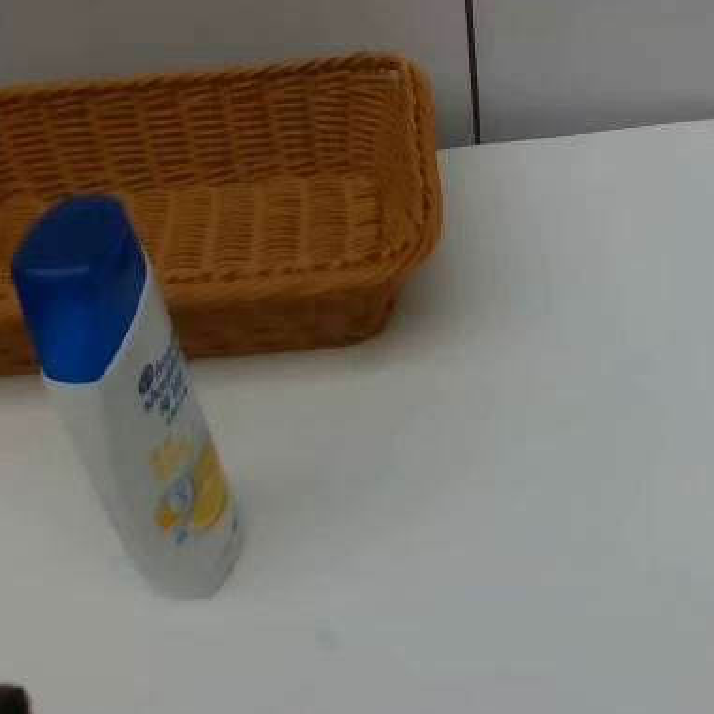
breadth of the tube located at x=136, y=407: 0.046 m
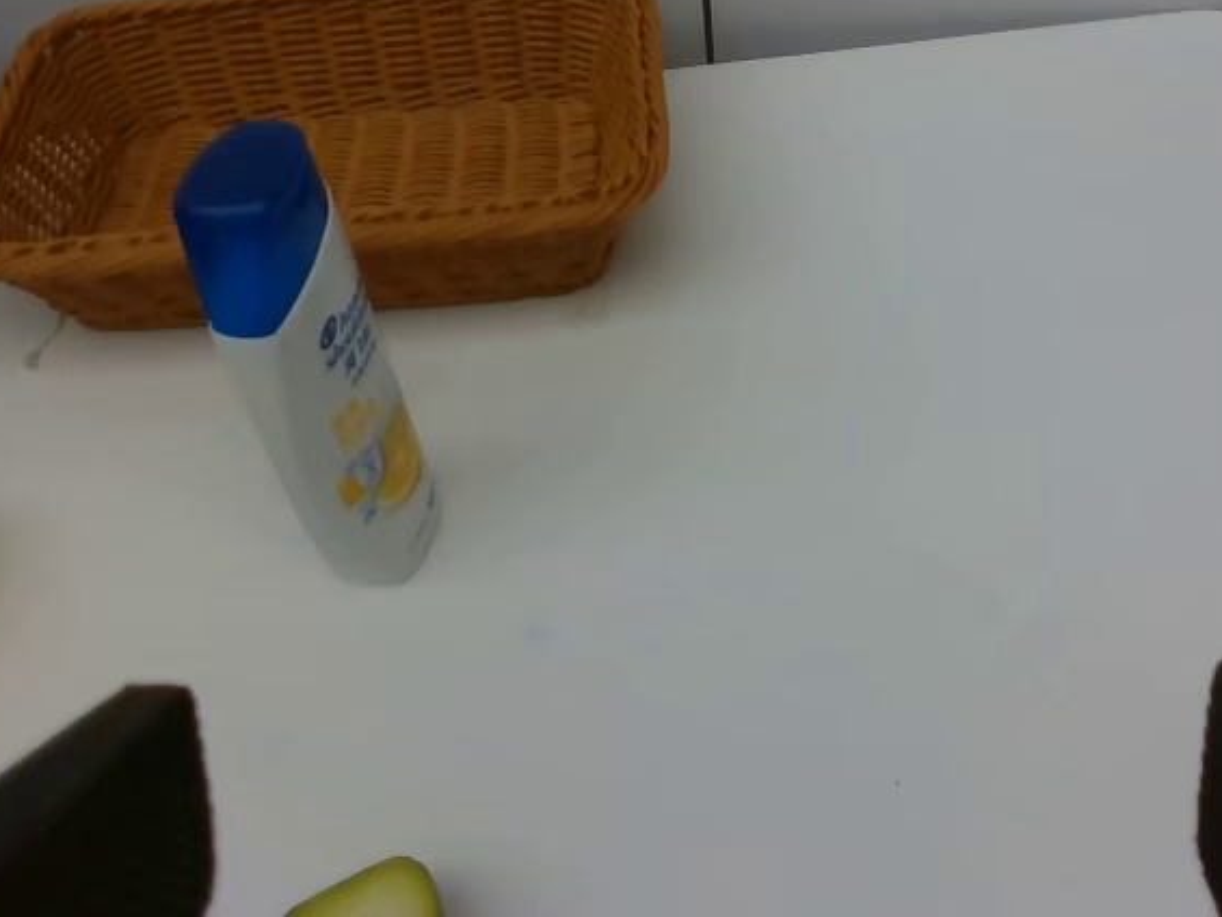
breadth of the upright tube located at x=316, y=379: 0.048 m
